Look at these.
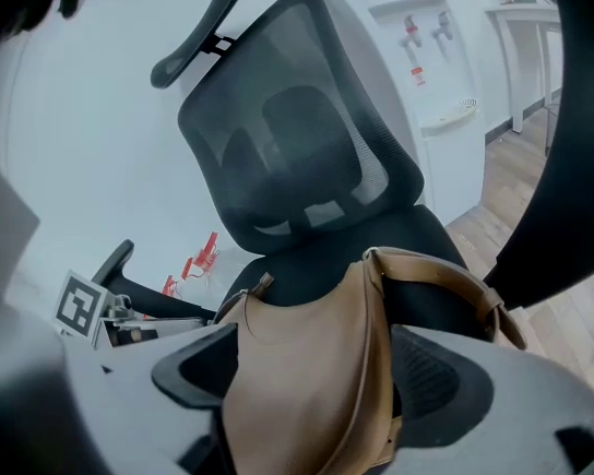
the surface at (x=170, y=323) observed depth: 144 millimeters
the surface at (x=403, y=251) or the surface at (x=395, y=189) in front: the surface at (x=403, y=251)
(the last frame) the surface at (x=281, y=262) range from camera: 397 millimeters
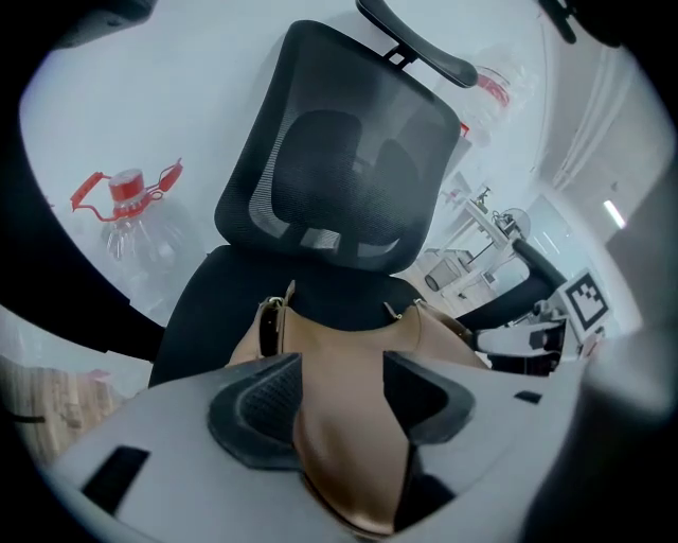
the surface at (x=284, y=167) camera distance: 239 millimeters
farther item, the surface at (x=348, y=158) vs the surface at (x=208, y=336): the surface at (x=348, y=158)
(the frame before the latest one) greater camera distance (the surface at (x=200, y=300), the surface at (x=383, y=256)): the surface at (x=200, y=300)
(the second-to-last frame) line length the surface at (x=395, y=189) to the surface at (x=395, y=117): 186 millimeters
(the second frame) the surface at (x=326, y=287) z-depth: 296 millimeters
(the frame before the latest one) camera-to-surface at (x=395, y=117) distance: 288 millimeters
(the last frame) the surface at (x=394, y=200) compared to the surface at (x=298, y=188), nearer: the surface at (x=298, y=188)
